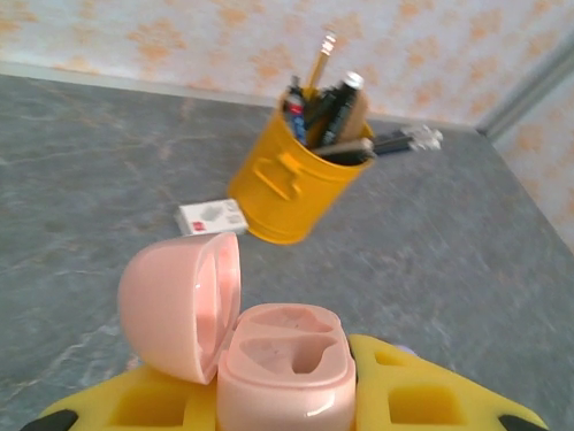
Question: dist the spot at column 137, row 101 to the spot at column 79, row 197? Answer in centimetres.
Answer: Roughly 14cm in a straight line.

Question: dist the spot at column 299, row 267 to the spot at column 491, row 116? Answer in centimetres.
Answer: Roughly 58cm in a straight line.

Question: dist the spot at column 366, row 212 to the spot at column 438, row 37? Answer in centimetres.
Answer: Roughly 28cm in a straight line.

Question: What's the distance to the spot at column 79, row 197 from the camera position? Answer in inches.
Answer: Maybe 14in.

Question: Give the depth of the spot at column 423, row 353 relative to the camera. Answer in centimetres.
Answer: It's about 43cm away.

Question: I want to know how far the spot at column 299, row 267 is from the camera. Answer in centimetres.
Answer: About 42cm.

